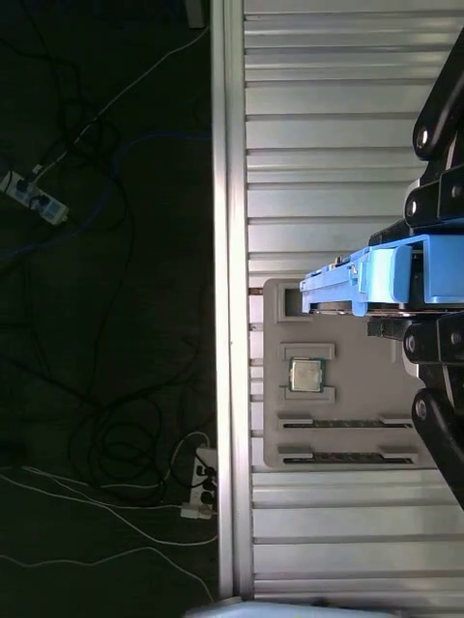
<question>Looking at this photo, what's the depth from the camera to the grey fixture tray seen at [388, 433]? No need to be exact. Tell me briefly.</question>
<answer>It's roughly 41cm from the lens.</answer>
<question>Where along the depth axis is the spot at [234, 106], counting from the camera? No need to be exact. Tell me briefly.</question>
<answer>44cm, roughly.</answer>
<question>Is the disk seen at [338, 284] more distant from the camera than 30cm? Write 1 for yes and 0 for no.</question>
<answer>0</answer>
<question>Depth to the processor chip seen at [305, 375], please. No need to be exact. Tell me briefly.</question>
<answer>Roughly 41cm.</answer>
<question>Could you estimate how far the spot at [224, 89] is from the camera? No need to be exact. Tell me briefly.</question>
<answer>44cm.</answer>
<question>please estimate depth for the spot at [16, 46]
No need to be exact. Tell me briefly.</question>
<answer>Roughly 129cm.</answer>
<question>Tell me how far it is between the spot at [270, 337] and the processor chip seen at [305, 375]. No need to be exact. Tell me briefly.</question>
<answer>Close to 6cm.</answer>
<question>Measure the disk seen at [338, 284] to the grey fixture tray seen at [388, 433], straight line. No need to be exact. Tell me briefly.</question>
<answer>Best guess: 31cm.</answer>
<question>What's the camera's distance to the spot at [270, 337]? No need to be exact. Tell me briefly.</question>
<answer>42cm.</answer>
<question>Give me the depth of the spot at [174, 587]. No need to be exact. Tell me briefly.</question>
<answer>Maybe 126cm.</answer>
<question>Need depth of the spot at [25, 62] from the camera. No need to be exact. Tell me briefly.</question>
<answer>It's about 129cm away.</answer>
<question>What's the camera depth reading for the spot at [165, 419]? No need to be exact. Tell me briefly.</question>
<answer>The camera is 127cm from the spot at [165, 419].</answer>
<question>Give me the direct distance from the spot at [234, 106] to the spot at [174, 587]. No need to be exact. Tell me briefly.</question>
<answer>Around 144cm, point to point.</answer>
